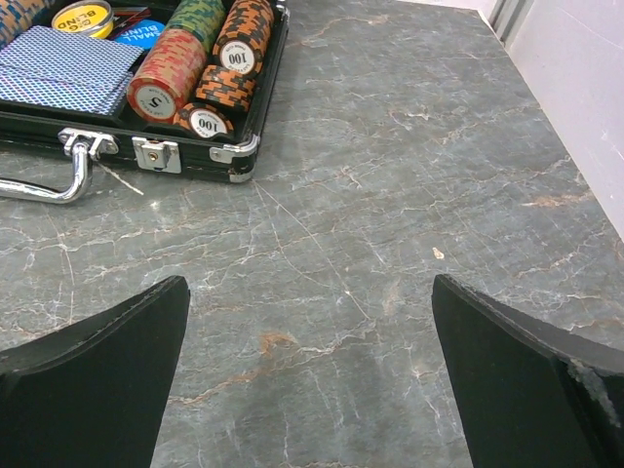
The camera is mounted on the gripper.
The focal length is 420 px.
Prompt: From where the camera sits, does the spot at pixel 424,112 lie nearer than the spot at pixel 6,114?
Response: no

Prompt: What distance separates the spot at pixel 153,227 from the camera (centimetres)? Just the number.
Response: 26.4

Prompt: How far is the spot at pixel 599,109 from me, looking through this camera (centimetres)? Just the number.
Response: 37.9

